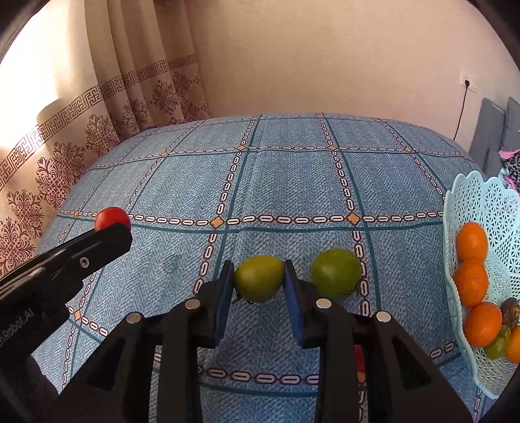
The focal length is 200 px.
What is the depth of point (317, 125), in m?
0.308
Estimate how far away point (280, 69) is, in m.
0.763
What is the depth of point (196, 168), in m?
0.246
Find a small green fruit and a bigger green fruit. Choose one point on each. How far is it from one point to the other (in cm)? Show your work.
Small green fruit: pixel (259, 278), depth ≈ 10.6 cm
Bigger green fruit: pixel (336, 273), depth ≈ 11.2 cm
Offset in the image plane ≈ 4.7 cm
Depth offset = 11.2 - 10.6 = 0.6 cm
Total distance = √(offset in the image plane² + depth offset²) = √(4.7² + 0.6²) = 4.7 cm
